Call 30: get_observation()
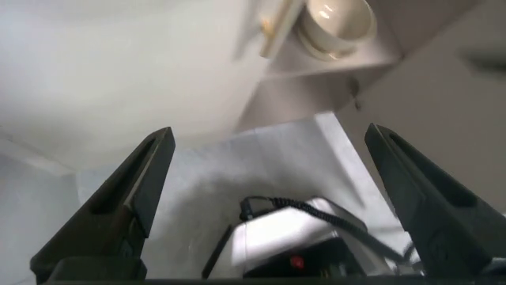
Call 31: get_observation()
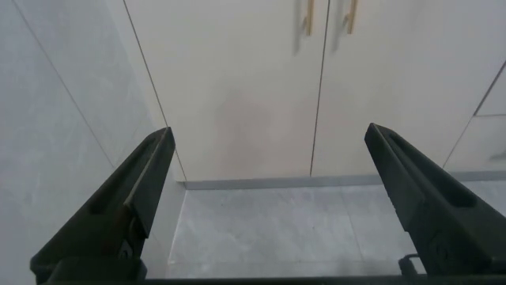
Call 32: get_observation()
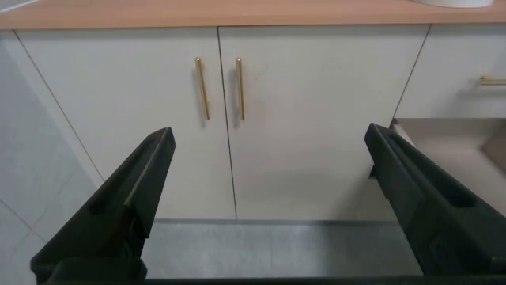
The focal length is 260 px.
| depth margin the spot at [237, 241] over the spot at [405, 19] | 47 centimetres |
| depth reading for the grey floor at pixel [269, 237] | 93 centimetres |
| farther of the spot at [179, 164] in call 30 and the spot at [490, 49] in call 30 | The spot at [179, 164] in call 30 |
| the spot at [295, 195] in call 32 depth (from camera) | 79 centimetres |
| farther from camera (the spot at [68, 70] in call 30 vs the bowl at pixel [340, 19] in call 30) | The bowl at pixel [340, 19] in call 30 |
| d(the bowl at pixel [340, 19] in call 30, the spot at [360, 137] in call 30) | 37 centimetres |
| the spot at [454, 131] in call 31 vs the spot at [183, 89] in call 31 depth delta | 9 centimetres |
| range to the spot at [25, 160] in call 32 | 55 centimetres |
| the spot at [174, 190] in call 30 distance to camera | 74 centimetres |
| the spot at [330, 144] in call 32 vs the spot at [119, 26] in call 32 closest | The spot at [119, 26] in call 32 |
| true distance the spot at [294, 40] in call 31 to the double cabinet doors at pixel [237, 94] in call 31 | 17 centimetres |
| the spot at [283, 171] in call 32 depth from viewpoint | 72 centimetres |
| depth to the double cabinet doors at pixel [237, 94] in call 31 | 60 centimetres |
